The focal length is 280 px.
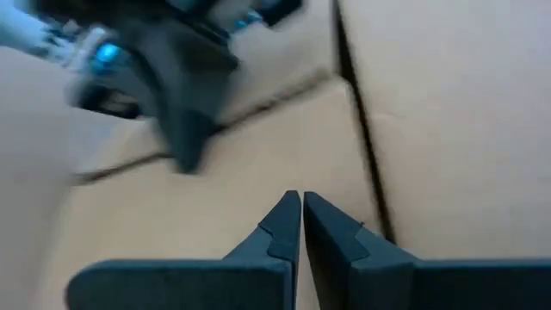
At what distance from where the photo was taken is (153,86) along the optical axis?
169mm

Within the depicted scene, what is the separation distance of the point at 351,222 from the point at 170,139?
12.7cm

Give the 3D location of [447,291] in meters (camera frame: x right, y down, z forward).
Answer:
(0.022, 0.017, 0.035)

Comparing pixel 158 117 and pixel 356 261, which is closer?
pixel 356 261

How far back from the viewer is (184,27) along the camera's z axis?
0.533 ft

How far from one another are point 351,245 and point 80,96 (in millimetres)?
240

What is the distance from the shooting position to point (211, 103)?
0.183 meters

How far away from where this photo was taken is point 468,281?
0.114 ft

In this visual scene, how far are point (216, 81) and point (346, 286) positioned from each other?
0.159m

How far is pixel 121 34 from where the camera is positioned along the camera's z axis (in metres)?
0.171

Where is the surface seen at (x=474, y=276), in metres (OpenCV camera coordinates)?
(0.025, 0.015, 0.035)

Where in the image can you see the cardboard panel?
[257, 155]

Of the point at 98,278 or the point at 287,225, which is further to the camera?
the point at 287,225

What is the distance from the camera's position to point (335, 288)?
0.068m

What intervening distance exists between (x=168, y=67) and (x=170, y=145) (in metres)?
0.045

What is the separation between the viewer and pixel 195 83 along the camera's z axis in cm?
17.4

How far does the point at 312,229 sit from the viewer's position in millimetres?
87

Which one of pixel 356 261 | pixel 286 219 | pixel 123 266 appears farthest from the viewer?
pixel 286 219
